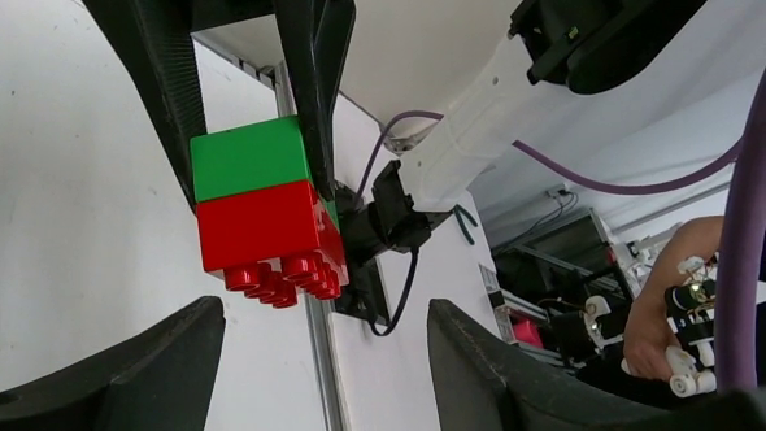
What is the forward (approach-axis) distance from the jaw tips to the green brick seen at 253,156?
2.4 cm.
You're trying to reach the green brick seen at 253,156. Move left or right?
Left.
